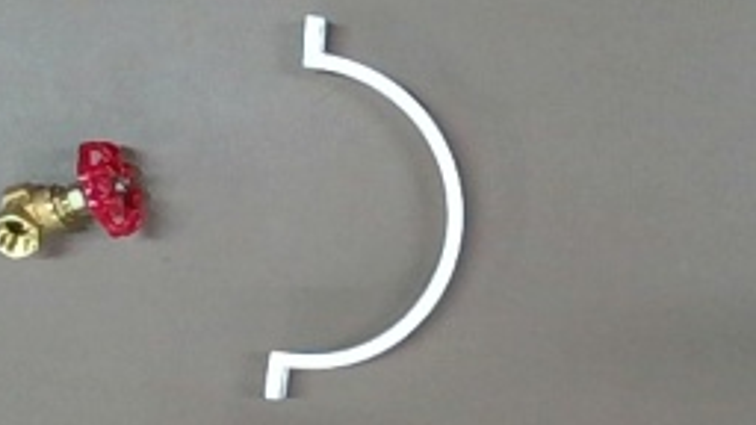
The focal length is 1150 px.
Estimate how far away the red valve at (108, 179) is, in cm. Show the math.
Actual span ≈ 5.0 cm
Edges: (94, 142), (131, 235)
Span in pixels = √((131 − 94)² + (235 − 142)²) = 100 px
Depth = focal length × actual span / span in pixels = 1150 × 5.0 / 100 = 57.5 cm
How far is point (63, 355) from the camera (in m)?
0.63
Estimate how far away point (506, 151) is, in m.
0.60
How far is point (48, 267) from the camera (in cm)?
62.0
